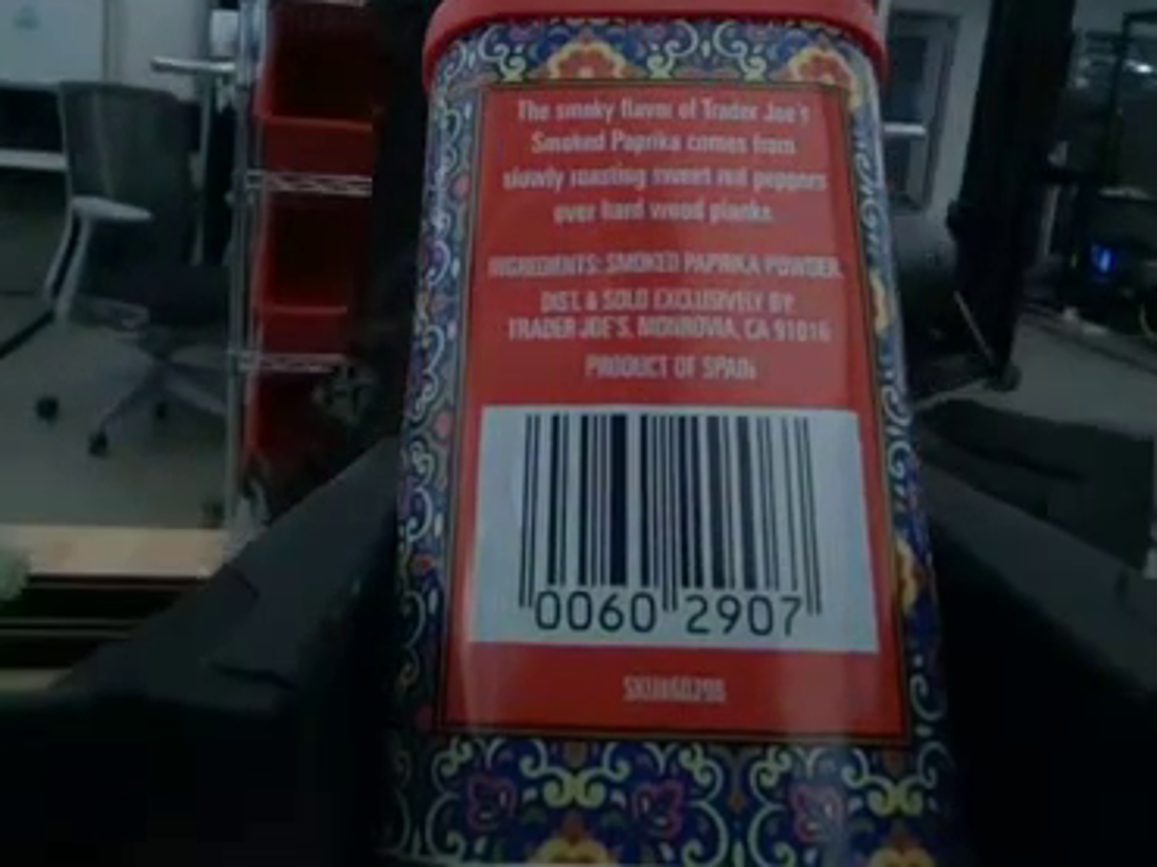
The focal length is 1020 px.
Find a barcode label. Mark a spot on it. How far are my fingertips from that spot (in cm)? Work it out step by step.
Where the fingertips would meet: pixel (648, 490), depth ≈ 11.0 cm
Barcode label: pixel (667, 536), depth ≈ 7.9 cm
Ahead = object depth − fingertip depth = 7.9 − 11.0 = -3.1 cm
Right of the fingertips ≈ -0.1 cm
Down from the fingertips ≈ -0.2 cm
Distance = √(ahead² + right² + down²) = √((-3.1)² + (-0.1)² + (-0.2)²) = 3.1 cm
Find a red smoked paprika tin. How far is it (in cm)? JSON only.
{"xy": [667, 690], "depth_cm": 7.6}
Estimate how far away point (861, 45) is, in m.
0.101
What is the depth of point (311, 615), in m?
0.068
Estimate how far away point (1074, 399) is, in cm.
397.1
